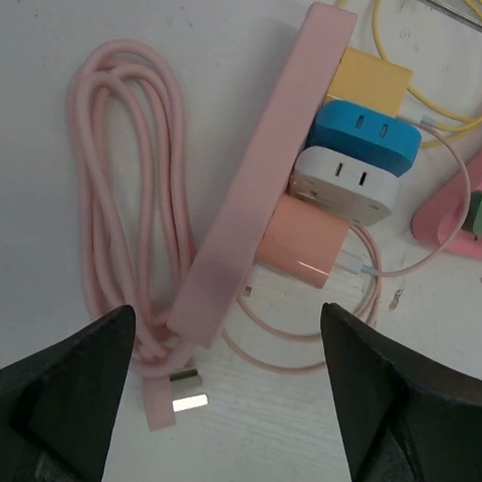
Suppose the image is a map with north at the bottom. Is the pink power strip near (218, 273) north of the white plug near (358, 191)?
1. no
2. yes
-> 2
Splitting the photo into two halves along a vertical line through the gripper, is the white plug near (358, 191) found in the right or left part?
1. left
2. right
-> 2
Which side of the white plug near (358, 191) do I put my fingers on to slide it farther from the gripper, left or right, in the camera view?
1. left
2. right
-> 1
